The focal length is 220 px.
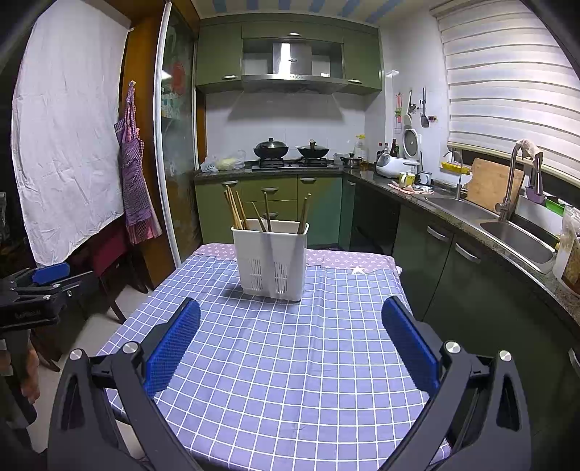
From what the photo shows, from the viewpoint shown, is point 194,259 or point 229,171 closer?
point 194,259

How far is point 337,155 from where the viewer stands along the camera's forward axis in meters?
2.19

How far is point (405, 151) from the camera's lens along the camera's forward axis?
5.146 ft

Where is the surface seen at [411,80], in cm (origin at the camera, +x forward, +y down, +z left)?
(131.9, -135.0, -105.5)

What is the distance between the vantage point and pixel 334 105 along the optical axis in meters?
2.06

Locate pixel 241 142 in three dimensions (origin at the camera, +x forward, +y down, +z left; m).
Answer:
(2.121, -0.992, 0.479)

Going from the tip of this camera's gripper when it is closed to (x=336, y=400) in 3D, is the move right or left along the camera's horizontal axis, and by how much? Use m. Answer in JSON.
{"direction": "right", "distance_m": 0.068}

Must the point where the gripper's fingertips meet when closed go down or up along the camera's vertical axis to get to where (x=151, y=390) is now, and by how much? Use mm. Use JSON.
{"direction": "down", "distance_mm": 18}

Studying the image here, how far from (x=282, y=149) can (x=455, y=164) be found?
4.663 ft

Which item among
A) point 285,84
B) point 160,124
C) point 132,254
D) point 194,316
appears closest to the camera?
point 194,316

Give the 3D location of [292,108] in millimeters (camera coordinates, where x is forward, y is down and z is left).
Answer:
(2034, -1349, -44)

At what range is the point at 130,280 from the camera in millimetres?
1645

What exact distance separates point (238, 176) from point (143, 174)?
2.603ft

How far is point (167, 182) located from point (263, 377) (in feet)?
4.39

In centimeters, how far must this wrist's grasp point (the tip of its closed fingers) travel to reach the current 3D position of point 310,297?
35.5

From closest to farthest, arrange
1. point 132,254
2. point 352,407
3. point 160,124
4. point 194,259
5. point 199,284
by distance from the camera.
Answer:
point 352,407
point 199,284
point 194,259
point 160,124
point 132,254

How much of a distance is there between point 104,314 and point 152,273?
0.56 meters

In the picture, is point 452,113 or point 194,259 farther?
point 452,113

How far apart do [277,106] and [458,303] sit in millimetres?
2240

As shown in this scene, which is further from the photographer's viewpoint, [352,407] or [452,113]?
[452,113]

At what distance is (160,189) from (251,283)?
1.05 metres

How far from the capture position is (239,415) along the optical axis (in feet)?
0.76

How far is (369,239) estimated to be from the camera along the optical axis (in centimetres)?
145.4

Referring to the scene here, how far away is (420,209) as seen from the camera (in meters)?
0.87

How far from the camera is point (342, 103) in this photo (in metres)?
2.05

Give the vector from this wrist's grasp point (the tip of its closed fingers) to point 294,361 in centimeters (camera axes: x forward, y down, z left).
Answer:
(19.3, 16.1, -0.9)

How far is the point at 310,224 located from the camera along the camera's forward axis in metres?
2.01
